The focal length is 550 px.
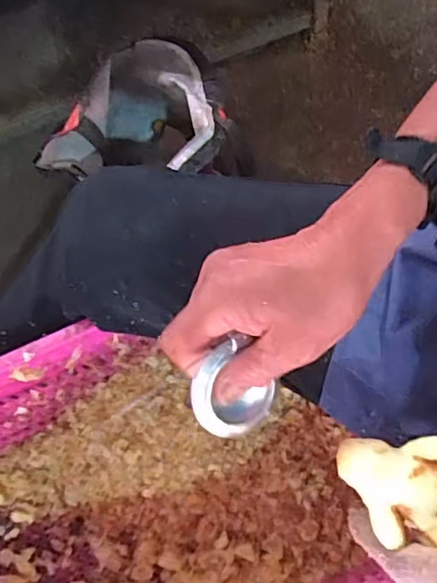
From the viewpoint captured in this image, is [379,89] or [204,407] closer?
[204,407]

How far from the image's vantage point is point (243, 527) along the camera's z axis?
707 millimetres

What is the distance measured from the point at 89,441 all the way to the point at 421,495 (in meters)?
0.493

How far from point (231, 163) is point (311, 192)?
12.59 inches

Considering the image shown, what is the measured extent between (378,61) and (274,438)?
2.171 ft

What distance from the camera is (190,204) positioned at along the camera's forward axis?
1.595 feet

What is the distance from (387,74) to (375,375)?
2.178 ft

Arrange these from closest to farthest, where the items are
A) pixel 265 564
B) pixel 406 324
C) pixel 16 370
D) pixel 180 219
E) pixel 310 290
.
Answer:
1. pixel 310 290
2. pixel 406 324
3. pixel 180 219
4. pixel 16 370
5. pixel 265 564

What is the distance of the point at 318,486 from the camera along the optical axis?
2.301 ft

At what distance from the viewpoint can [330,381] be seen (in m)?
0.474

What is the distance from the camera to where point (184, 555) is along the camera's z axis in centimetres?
72.3

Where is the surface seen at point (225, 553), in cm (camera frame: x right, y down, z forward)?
(1.4, 31.1, 70.1)

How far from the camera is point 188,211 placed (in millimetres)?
483

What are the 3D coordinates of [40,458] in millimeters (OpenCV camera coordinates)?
(-227, 213, 779)

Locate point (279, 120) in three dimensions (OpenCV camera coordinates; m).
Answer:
(0.105, -0.288, 0.892)

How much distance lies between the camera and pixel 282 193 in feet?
1.650

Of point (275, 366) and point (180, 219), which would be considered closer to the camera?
point (275, 366)

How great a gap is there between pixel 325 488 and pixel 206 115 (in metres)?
0.477

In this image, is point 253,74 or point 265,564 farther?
point 253,74

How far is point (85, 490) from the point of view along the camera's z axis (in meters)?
0.756

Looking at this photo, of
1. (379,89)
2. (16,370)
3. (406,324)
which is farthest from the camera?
(379,89)

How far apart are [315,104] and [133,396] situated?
22.01 inches

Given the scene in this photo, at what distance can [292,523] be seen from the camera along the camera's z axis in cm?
69.7
